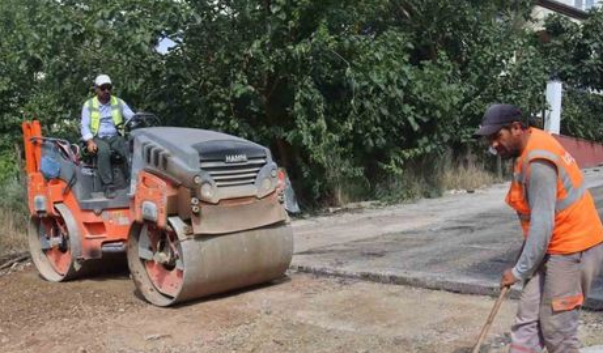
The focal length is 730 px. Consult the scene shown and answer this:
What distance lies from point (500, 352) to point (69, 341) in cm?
325

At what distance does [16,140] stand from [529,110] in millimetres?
12032

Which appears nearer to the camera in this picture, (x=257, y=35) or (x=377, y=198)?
(x=257, y=35)

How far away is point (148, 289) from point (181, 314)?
58cm

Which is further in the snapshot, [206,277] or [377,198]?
[377,198]

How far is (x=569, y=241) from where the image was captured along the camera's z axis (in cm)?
379

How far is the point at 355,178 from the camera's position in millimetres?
14151

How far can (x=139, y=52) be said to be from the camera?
34.9 ft

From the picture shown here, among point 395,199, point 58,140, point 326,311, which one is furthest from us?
point 395,199

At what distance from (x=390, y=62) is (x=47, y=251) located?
688 cm

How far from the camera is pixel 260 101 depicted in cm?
1206

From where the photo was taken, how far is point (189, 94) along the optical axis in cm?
1175

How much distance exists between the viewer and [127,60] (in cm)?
1122

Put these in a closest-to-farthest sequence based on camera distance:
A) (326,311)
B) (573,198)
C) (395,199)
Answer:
(573,198)
(326,311)
(395,199)

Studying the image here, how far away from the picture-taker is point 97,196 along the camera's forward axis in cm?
747

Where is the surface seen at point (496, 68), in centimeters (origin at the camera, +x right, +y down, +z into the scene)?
(486, -269, 1789)

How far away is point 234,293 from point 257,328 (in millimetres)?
1125

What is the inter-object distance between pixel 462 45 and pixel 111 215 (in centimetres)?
1298

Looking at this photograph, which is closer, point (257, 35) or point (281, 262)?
point (281, 262)

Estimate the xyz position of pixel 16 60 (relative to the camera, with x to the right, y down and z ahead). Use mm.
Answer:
(-4411, -1795, 11429)

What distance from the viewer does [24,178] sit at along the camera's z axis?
1016 centimetres

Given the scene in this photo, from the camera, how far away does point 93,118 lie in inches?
307

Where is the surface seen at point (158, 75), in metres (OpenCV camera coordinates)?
(-2.27, -1.62, 11.70)
